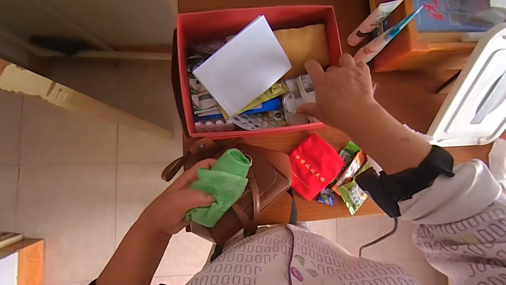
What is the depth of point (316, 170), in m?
0.467
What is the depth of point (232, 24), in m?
0.368
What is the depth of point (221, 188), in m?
0.293
